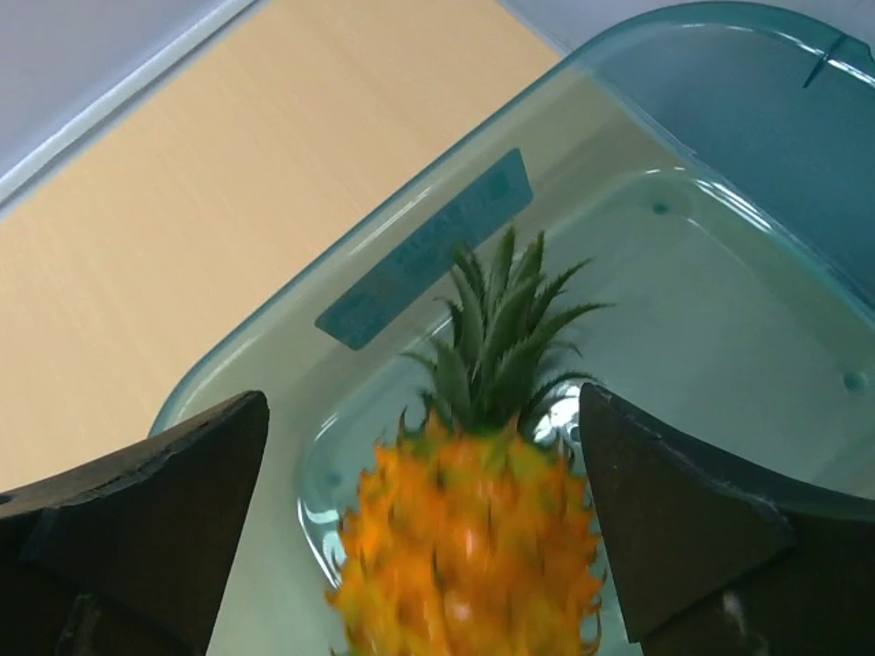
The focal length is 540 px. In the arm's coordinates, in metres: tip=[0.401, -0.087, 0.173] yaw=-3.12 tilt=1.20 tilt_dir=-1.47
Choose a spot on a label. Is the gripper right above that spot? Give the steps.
Label: pixel (424, 250)
Where the gripper would land: (488, 452)
Gap right in the image ≈ -0.019 m
Gap up in the image ≈ 0.088 m
Image right, in the arm's axes = (cos(yaw), sin(yaw)) = (cos(-3.12), sin(-3.12)) = (-1.000, -0.022)
Image up, in the arm's axes = (-sin(yaw), cos(yaw)) = (0.022, -1.000)
Move = gap right × image right + gap up × image up = -0.019 × (-1.000, -0.022) + 0.088 × (0.022, -1.000) = (0.021, -0.088) m
New position = tip + move = (0.401, -0.087) + (0.021, -0.088) = (0.422, -0.175) m
Length of the move = √(0.021² + (-0.088)²) = 0.090 m
Lined up (within 0.02 m)? 0.090 ≥ 0.02, so no
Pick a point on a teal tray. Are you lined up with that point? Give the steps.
Teal tray: pixel (684, 96)
Where the gripper would land: (488, 452)
Gap right in the image ≈ 0.109 m
Gap up in the image ≈ 0.161 m
Image right, in the arm's axes = (cos(yaw), sin(yaw)) = (cos(-3.12), sin(-3.12)) = (-1.000, -0.022)
Image up, in the arm's axes = (-sin(yaw), cos(yaw)) = (0.022, -1.000)
Move = gap right × image right + gap up × image up = 0.109 × (-1.000, -0.022) + 0.161 × (0.022, -1.000) = (-0.105, -0.163) m
New position = tip + move = (0.401, -0.087) + (-0.105, -0.163) = (0.296, -0.250) m
Length of the move = √((-0.105)² + (-0.163)²) = 0.194 m
Lined up (within 0.02 m)? 0.194 ≥ 0.02, so no
